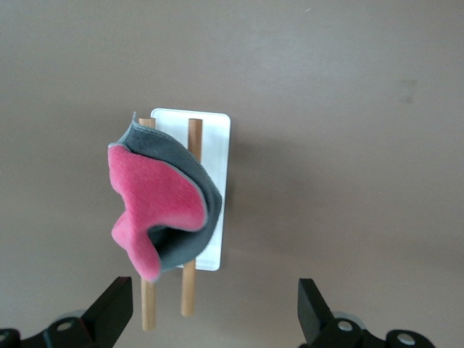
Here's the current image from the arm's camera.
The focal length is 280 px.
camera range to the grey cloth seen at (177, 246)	274 mm
